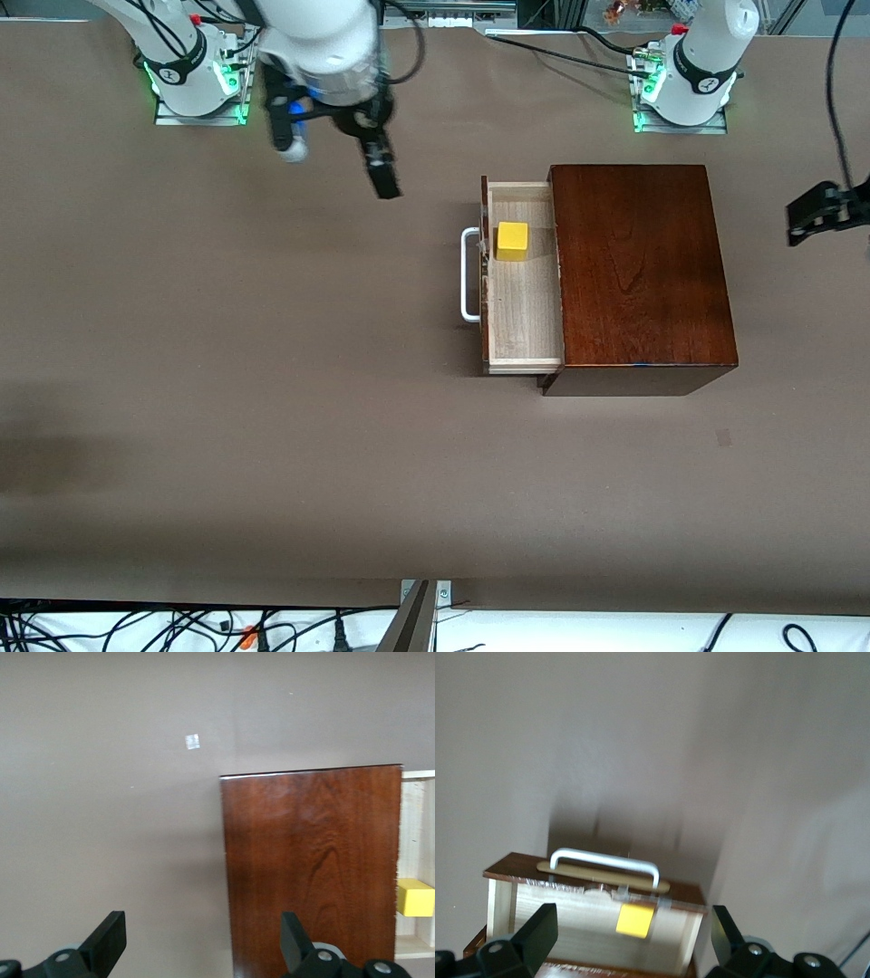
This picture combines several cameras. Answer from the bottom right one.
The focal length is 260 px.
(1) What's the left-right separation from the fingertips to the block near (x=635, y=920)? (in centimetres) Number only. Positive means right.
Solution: -1.7
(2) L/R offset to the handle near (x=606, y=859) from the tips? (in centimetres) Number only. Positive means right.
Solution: -6.0
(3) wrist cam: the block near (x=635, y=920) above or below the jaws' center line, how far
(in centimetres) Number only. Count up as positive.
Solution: -13.2
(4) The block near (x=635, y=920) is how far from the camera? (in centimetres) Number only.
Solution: 41.1
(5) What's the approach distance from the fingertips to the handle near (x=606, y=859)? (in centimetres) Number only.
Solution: 23.3
